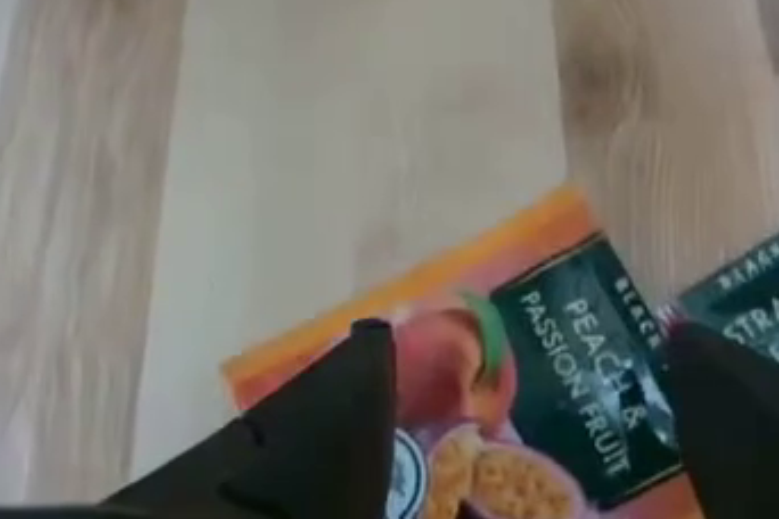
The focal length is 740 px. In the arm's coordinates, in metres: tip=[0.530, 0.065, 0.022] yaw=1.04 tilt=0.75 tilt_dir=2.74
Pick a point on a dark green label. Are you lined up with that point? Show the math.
Dark green label: at (588, 413)
Going straight down, the gripper lands at: (539, 380)
Error right in the image ≈ 0.009 m
Error up in the image ≈ -0.007 m
Image right, in the arm's axes = (cos(yaw), sin(yaw)) = (cos(1.04), sin(1.04)) = (0.506, 0.862)
Image up, in the arm's axes = (-sin(yaw), cos(yaw)) = (-0.862, 0.506)
Move = error right × image right + error up × image up = 0.009 × (0.506, 0.862) + (-0.007) × (-0.862, 0.506) = (0.011, 0.004) m
New position = tip + move = (0.530, 0.065) + (0.011, 0.004) = (0.541, 0.069) m
Length of the move = √(0.011² + 0.004²) = 0.012 m
Lined up (within 0.02 m)? 0.012 < 0.02, so yes
